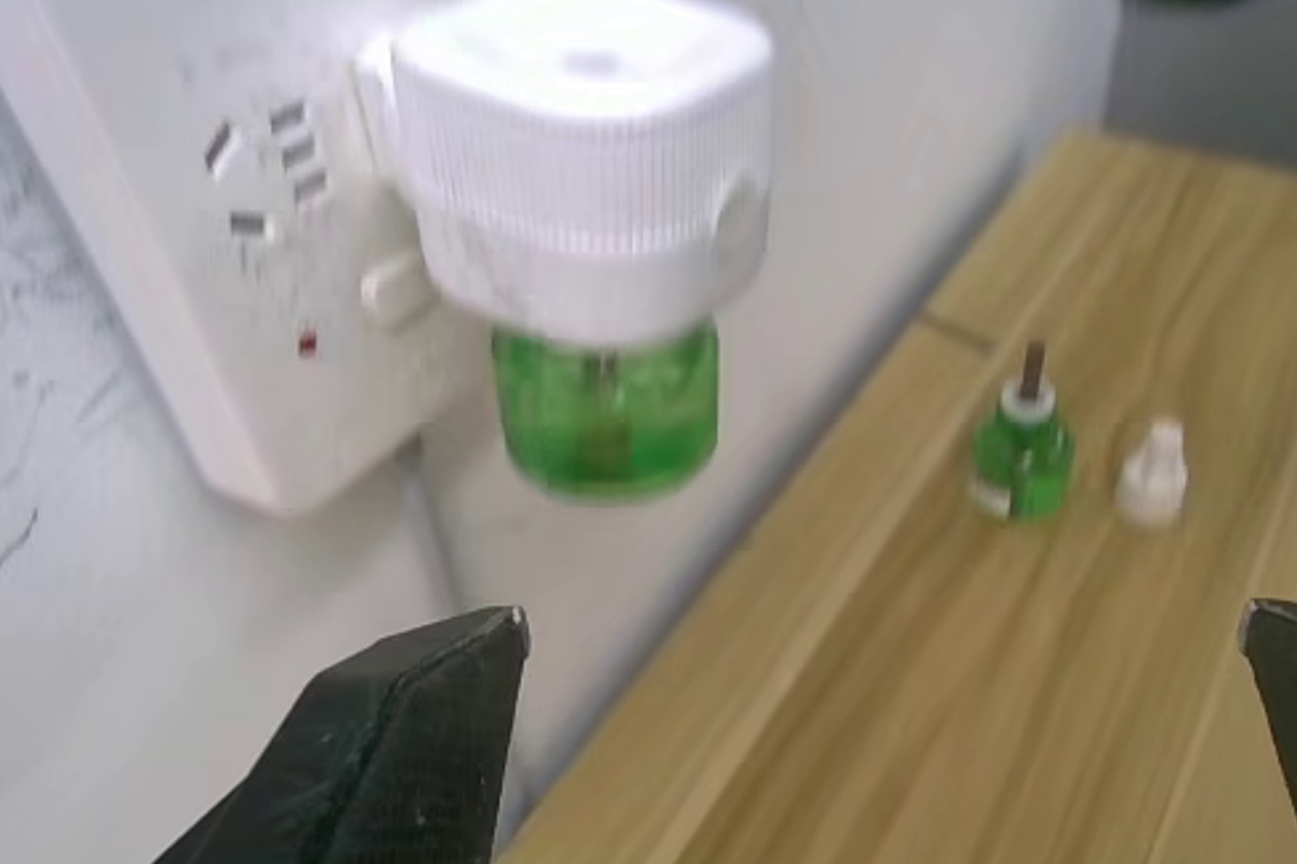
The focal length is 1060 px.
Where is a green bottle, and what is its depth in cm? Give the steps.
Pixel: (599, 424)
Endpoints: (499, 415), (715, 409)
Size in pixels = sqrt((715 - 499)^2 + (415 - 409)^2) = 216 px
True size ≈ 4.0 cm
Distance from the camera = focal length * true size / size in pixels = 1060 * 4.0 / 216 = 19.6 cm
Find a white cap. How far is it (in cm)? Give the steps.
Pixel: (1154, 471)
Endpoints: (1142, 523), (1169, 418)
Size in pixels = sqrt((1169 - 1142)^2 + (523 - 418)^2) = 108 px
True size ≈ 4.6 cm
Distance from the camera = focal length * true size / size in pixels = 1060 * 4.6 / 108 = 45.1 cm
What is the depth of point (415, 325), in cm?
21.0
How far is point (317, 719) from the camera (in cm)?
7.4
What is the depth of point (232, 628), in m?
0.229
